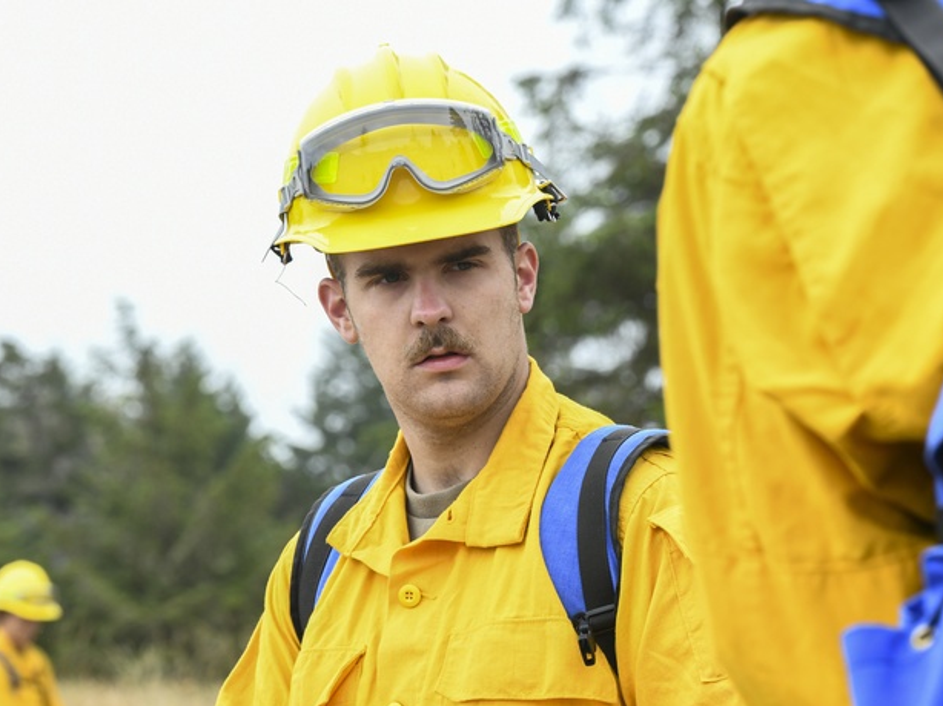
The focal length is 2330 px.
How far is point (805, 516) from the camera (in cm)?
145.7
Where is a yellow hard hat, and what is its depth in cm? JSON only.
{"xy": [406, 161], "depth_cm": 215.4}
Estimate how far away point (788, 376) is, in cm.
143.5
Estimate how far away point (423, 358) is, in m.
2.173
